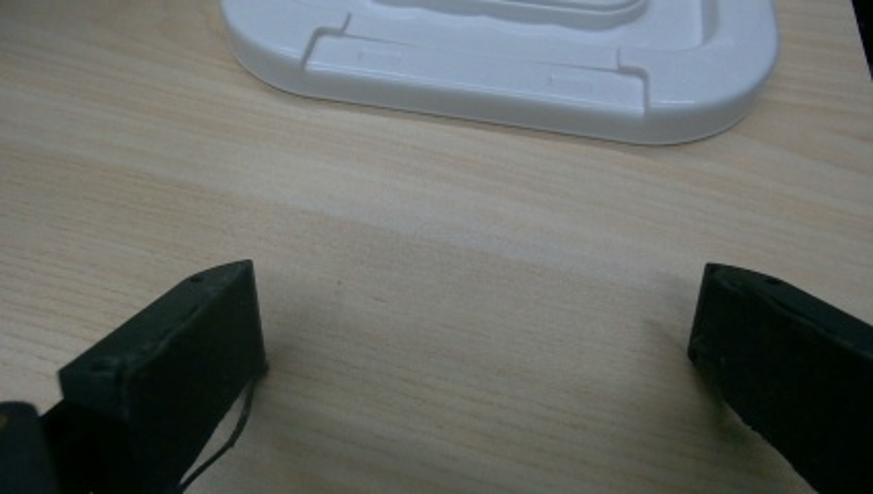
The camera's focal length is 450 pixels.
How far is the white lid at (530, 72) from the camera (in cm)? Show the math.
Real span: about 14.7 cm
Opposite edges: (250, 72), (771, 72)
Apparent span = 771 - 250 = 521 px
Distance from the camera = focal length * real span / apparent span = 450 * 14.7 / 521 = 12.7 cm
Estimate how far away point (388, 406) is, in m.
0.092
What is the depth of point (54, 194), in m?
0.117
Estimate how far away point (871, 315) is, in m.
0.101
